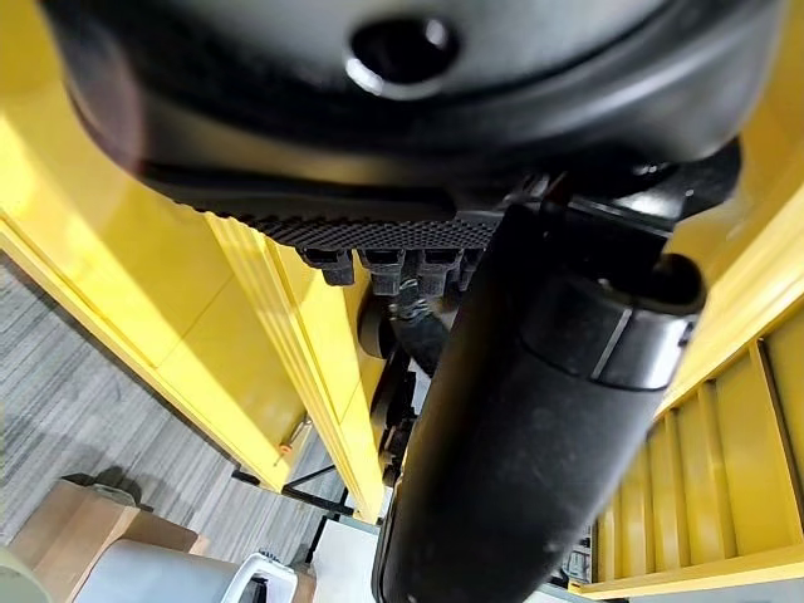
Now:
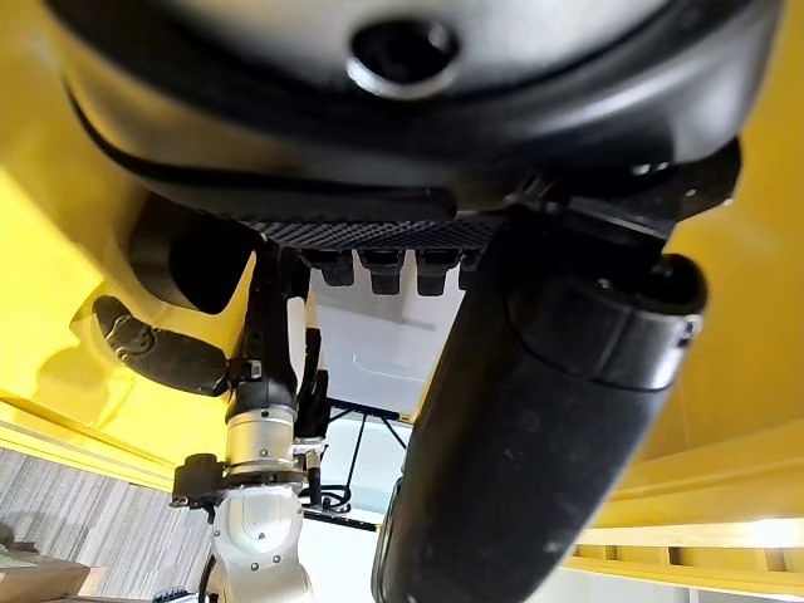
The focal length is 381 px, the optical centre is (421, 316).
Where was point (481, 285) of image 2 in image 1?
on the gripper
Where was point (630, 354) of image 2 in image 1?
on the gripper
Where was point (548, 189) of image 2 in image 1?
on the gripper
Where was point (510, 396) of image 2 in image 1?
on the gripper
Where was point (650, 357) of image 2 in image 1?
on the gripper
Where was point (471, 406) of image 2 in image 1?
on the gripper
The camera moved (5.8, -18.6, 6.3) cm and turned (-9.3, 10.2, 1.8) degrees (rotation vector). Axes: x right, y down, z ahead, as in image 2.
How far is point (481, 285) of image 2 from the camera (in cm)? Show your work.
In image 1: it moves with the camera, so can't triangulate
Depth by eye ≈ 7.4 cm
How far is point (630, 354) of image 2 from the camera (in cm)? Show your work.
In image 1: it moves with the camera, so can't triangulate
Depth by eye ≈ 6.4 cm
